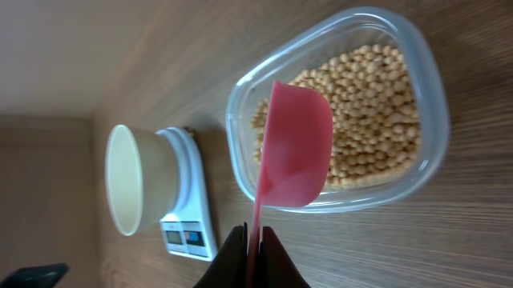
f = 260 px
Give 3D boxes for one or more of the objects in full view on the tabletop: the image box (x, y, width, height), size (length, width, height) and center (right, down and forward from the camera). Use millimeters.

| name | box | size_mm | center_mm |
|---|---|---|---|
| clear plastic container | [226, 7, 224, 206] | [159, 120, 73] | [58, -15, 203] |

